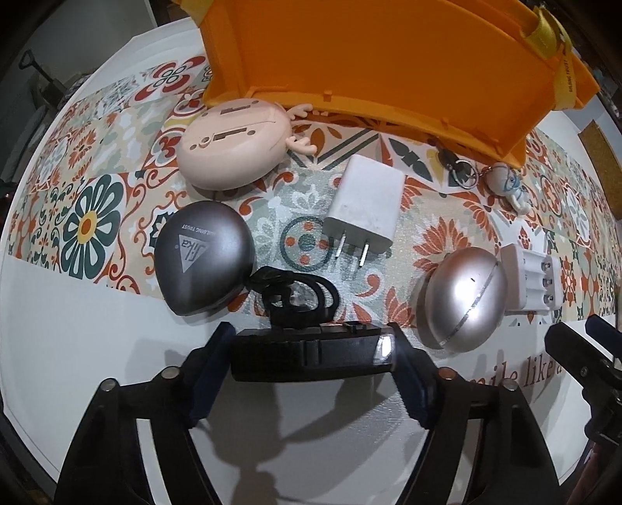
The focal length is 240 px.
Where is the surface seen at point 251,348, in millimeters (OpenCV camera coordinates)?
(-24, 35, 94)

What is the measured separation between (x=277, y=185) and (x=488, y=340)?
0.573 feet

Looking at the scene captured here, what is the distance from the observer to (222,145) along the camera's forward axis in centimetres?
10.6

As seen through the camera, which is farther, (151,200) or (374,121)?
(374,121)

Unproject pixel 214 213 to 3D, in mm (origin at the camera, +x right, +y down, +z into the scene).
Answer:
(-46, -25, 109)

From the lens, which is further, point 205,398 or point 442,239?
point 442,239

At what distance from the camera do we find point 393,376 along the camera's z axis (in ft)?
0.32

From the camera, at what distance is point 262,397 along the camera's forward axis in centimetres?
11.4

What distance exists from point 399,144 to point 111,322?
24.3cm

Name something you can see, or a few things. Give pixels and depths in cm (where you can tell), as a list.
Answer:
- orange bin (388, 58)
- black bike light (311, 351): 9.4 cm

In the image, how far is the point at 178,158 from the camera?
0.375 feet

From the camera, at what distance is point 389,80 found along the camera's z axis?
121mm

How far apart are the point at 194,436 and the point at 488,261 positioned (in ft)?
0.66

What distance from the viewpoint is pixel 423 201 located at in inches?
5.64

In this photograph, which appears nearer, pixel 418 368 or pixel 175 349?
pixel 418 368

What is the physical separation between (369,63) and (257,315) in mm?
171

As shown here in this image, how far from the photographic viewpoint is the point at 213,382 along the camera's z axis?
0.08 m

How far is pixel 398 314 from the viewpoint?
12.6cm
